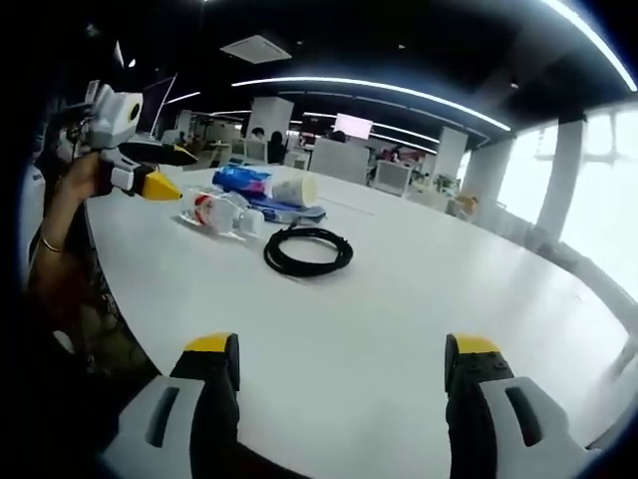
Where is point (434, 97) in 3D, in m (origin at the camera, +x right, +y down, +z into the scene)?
(1.983, -3.005, 3.221)

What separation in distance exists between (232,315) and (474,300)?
33.1cm

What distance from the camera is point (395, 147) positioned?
17.157ft

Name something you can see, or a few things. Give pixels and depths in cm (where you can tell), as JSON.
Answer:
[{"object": "bracelet", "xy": [50, 245]}, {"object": "red label", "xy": [203, 209], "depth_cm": 27.0}, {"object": "blue packet", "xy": [243, 182], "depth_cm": 41.5}, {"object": "paper cup", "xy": [297, 190], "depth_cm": 41.9}, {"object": "coiled black cable", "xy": [308, 249]}]

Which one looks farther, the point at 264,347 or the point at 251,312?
the point at 251,312

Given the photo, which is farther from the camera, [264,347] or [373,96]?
[373,96]

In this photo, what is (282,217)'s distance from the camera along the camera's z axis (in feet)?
1.234

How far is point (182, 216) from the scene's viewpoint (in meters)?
0.310

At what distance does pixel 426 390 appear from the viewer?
13.2 cm

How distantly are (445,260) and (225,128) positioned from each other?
20.654 feet

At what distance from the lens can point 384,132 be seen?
202.37 inches

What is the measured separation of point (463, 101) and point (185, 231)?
479.0cm

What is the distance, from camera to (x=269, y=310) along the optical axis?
184 mm

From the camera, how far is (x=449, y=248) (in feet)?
1.591

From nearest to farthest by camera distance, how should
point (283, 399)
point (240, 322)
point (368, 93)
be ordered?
point (283, 399) → point (240, 322) → point (368, 93)

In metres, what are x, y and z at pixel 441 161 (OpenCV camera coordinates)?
(2.920, -2.336, 5.112)

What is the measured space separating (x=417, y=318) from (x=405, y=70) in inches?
170.30

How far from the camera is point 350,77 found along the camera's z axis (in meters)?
3.534
